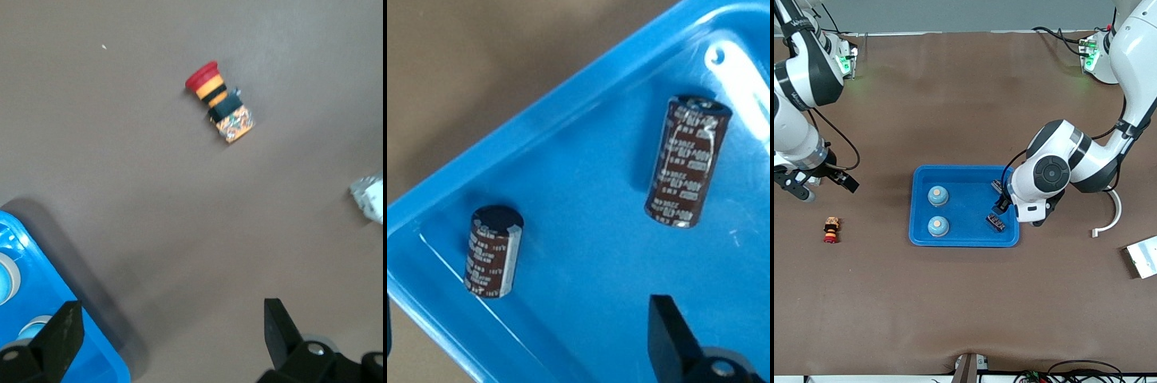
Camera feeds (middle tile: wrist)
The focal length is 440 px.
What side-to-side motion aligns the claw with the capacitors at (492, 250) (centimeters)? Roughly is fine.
Left by 2 centimeters.
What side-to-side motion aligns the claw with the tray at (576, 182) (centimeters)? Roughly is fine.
Right by 3 centimeters.
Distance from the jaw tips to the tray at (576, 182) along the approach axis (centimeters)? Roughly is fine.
9 centimeters.
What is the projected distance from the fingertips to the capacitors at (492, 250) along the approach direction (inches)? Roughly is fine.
3 inches.
